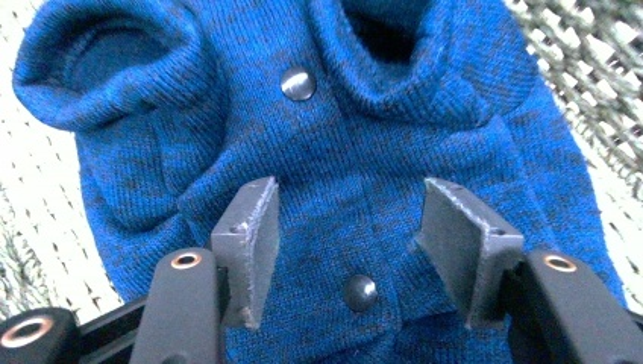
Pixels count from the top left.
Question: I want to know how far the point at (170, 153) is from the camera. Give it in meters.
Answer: 0.118 m

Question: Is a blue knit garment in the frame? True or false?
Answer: true

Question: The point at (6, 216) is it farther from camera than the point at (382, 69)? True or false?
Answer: true

